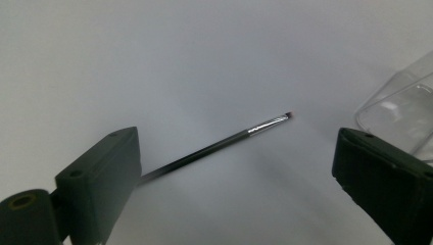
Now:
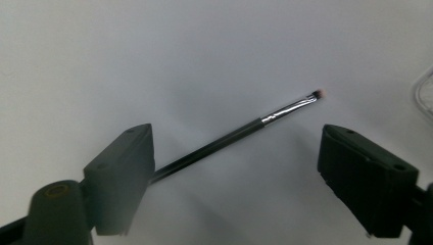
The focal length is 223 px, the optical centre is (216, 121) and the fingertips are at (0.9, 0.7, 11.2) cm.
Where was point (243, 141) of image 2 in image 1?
[232, 147]
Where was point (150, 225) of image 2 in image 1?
[139, 224]
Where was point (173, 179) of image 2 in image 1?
[162, 181]
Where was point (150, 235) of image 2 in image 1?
[137, 234]
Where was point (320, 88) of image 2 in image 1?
[291, 111]
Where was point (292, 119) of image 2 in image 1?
[271, 132]
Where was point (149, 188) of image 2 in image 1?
[136, 191]
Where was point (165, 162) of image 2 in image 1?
[155, 166]
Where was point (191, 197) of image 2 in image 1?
[182, 198]
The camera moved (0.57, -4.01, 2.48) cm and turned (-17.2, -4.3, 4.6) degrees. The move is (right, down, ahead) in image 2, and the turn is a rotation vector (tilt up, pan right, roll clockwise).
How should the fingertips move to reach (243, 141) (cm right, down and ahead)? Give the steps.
Match in image 1: (232, 147)
Lens distortion: small
Corrected for the turn = (232, 147) rotated by (17.2, 4.3, -4.6) degrees = (249, 77)
Shift in y = 77 − 141 = -64 px
Pixels from centre = 77 − 121 = -44 px
Depth = (focal length × move down − pixels from centre × move ahead) ÷ shift = (223 × (-4.01) − (-44) × 2.48) ÷ (-64) = (-894.23 − (-109.12)) ÷ (-64) = -785.11 ÷ (-64) = 12.3 cm
Right of the camera = (x − centre x) × depth ÷ focal length = (243 − 216) × 12.3 ÷ 223 = 1.5 cm
Down from the camera = (y − centre y) × depth ÷ focal length = (141 − 121) × 12.3 ÷ 223 = 1.1 cm
Offset = (right, down, depth) − fingertips = (1.5, 1.1, 12.3) − (0.9, 0.7, 11.2) = (0.6, 0.4, 1.1) cm
Would the fingertips close on that exact spot? maybe
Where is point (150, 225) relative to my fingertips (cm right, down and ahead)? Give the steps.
Match in image 1: (139, 224)
Lens distortion: small
Corrected for the turn = (139, 224) rotated by (17.2, 4.3, -4.6) degrees = (168, 154)
Shift in y = 154 − 225 = -71 px
Pixels from centre = 154 − 121 = 33 px
Depth = (focal length × move down − pixels from centre × move ahead) ÷ shift = (223 × (-4.01) − 33 × 2.48) ÷ (-71) = (-894.23 − 81.84) ÷ (-71) = -976.07 ÷ (-71) = 13.7 cm
Right of the camera = (x − centre x) × depth ÷ focal length = (150 − 216) × 13.7 ÷ 223 = -4.1 cm
Down from the camera = (y − centre y) × depth ÷ focal length = (225 − 121) × 13.7 ÷ 223 = 6.4 cm
Offset = (right, down, depth) − fingertips = (-4.1, 6.4, 13.7) − (0.9, 0.7, 11.2) = (-5.0, 5.7, 2.5) cm
Would the fingertips close on that exact spot? no
